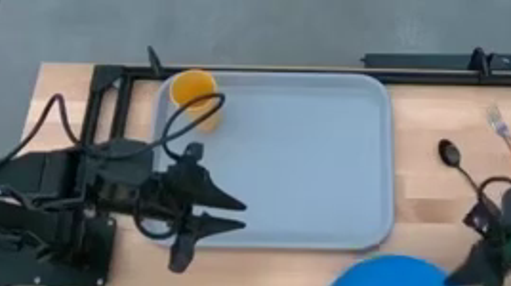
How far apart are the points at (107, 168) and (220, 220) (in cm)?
18.4
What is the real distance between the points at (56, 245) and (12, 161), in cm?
19.5
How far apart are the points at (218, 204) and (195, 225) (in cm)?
7.5
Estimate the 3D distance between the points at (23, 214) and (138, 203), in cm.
22.7
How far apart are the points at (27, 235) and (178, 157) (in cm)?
29.5
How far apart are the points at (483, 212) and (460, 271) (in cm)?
11.0
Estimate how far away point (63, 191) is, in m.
0.745
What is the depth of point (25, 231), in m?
0.886
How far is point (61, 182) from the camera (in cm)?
74.8
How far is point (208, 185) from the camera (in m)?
0.837
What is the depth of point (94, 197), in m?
0.780
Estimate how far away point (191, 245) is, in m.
0.782
